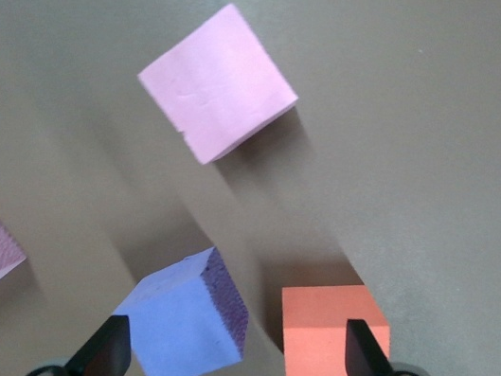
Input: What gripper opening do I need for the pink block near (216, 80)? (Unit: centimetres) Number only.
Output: 6.3
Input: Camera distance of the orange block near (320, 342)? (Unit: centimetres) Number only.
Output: 21.8
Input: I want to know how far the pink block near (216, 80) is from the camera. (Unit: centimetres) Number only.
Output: 19.4
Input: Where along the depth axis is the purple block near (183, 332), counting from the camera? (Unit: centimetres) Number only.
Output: 22.2
